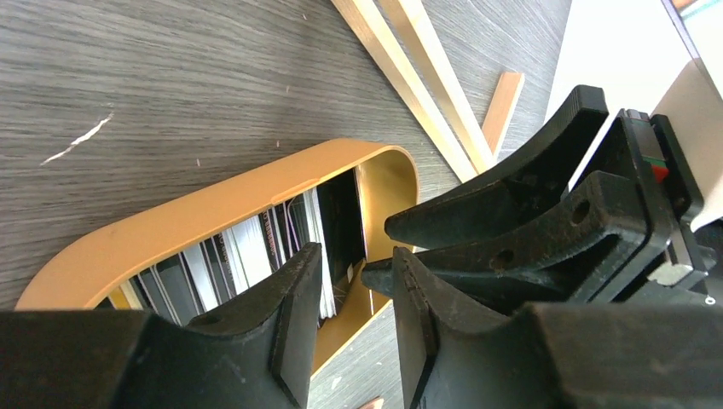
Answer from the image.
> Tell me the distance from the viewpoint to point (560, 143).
14.7 cm.
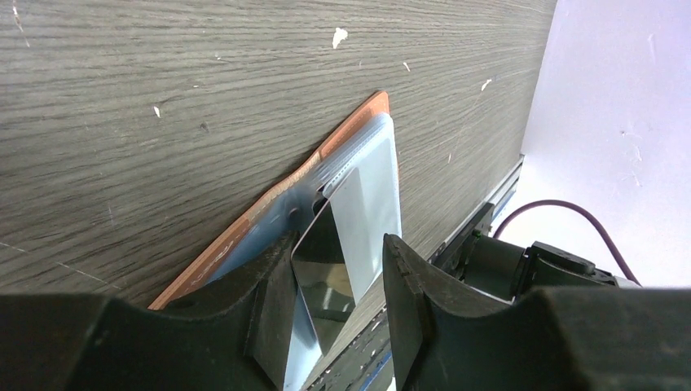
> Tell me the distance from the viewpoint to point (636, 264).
58.4 cm.
